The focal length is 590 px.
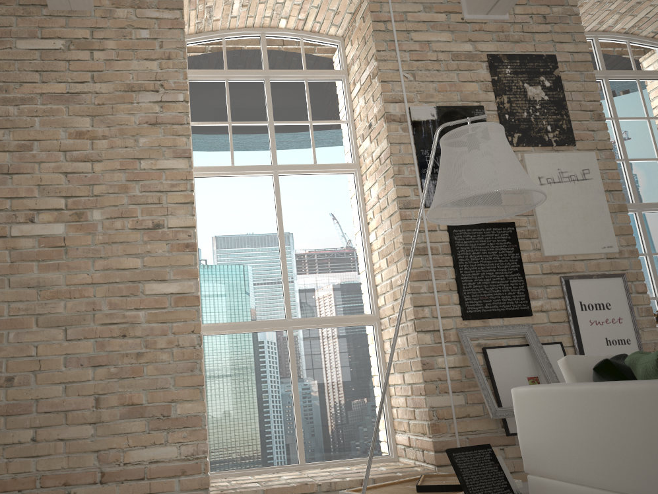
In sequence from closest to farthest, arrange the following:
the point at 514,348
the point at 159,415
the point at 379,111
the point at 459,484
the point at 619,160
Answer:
1. the point at 459,484
2. the point at 159,415
3. the point at 514,348
4. the point at 379,111
5. the point at 619,160

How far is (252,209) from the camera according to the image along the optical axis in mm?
4708

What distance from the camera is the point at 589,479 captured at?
8.16 ft

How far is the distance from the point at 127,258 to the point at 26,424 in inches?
45.6

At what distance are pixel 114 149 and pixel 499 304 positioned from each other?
2845mm

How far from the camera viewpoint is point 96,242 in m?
3.65

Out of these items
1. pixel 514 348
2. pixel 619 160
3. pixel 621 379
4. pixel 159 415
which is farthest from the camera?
pixel 619 160

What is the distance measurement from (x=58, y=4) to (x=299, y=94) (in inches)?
80.3

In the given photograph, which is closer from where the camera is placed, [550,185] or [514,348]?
[514,348]

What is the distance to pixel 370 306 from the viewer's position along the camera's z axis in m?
4.76

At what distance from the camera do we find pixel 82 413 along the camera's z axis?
3378 millimetres

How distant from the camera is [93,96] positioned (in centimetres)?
388

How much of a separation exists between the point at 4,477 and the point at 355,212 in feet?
10.3

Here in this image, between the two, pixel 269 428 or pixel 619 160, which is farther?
pixel 619 160

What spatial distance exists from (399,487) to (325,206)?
228 centimetres

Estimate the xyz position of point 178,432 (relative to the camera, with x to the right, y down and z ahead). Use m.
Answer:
(-0.91, 1.13, 3.50)

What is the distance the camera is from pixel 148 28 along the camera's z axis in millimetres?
4123

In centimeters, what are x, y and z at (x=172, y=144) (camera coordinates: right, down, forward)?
(-107, -70, 395)

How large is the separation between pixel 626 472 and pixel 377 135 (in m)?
2.94

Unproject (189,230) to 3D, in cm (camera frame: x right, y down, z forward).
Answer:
(-93, -11, 383)

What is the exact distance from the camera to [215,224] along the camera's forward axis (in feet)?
15.1

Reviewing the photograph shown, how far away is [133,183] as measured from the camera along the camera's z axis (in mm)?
3819

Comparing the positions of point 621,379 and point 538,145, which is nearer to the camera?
point 621,379
